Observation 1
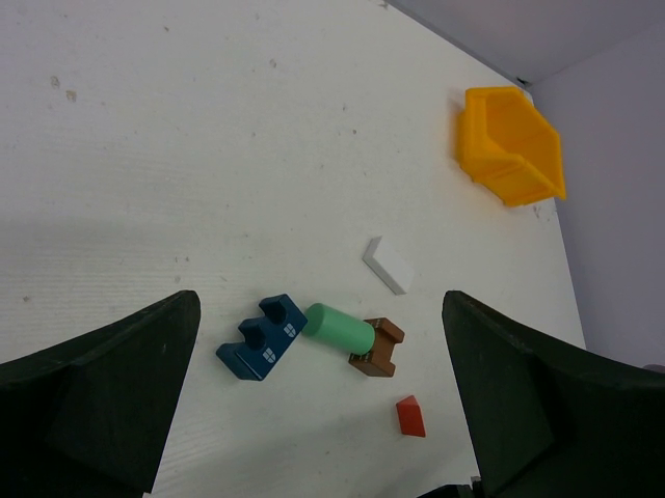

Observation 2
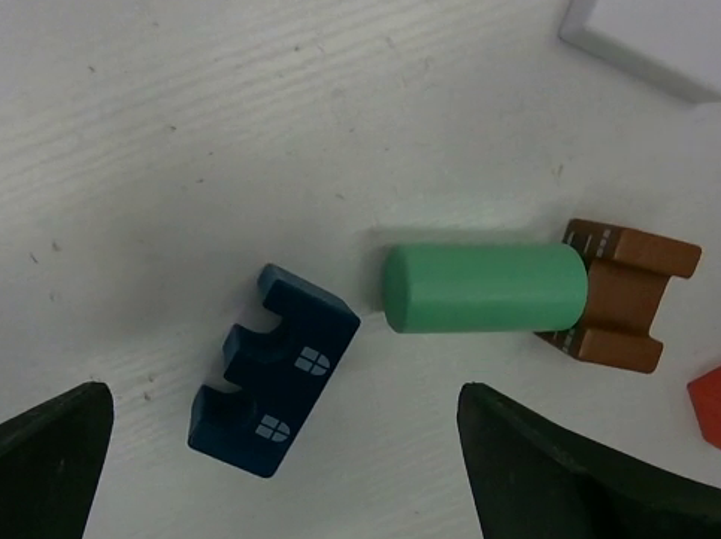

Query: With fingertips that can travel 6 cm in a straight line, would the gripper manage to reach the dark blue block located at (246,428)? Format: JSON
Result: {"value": true}
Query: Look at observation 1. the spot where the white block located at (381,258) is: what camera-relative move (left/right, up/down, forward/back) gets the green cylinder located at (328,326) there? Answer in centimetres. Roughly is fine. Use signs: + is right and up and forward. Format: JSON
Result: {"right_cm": 5, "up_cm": 5, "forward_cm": 8}
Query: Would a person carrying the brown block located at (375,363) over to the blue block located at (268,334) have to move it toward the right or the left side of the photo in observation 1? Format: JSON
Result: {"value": "left"}
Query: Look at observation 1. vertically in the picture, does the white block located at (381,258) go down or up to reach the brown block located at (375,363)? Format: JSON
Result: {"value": "down"}
